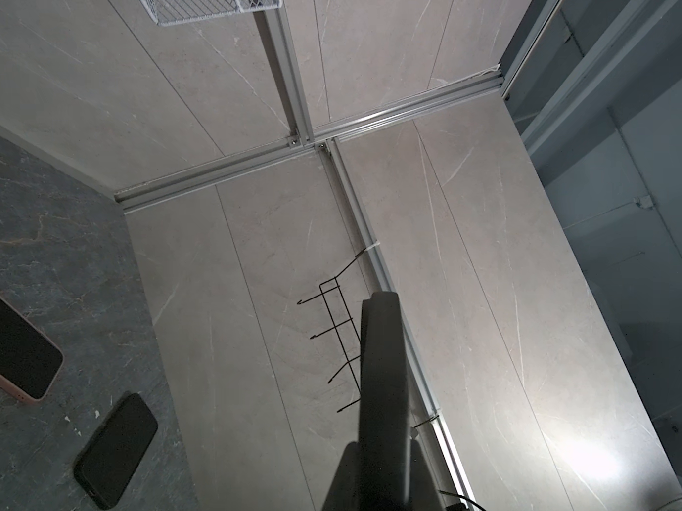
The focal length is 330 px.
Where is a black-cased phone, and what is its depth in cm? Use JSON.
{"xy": [114, 450], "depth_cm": 45.9}
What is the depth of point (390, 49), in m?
0.651
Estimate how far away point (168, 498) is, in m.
0.541
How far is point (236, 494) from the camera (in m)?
0.679
